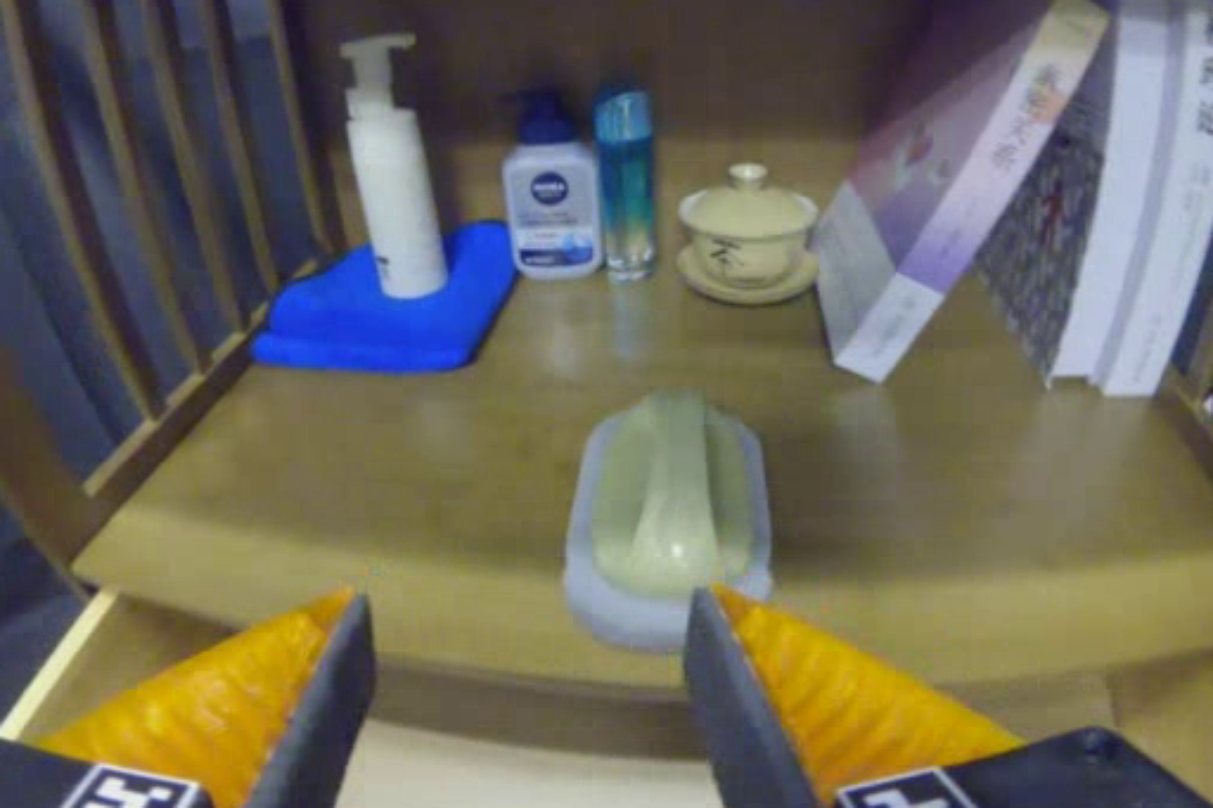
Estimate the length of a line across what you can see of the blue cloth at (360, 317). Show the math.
Real size: about 16.3 cm
Opposite edges: (254, 341), (511, 285)
Size in the image = sqrt((511 - 254)^2 + (341 - 285)^2) = 263 px
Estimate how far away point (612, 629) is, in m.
0.233
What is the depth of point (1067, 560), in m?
0.231
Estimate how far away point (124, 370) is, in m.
0.336
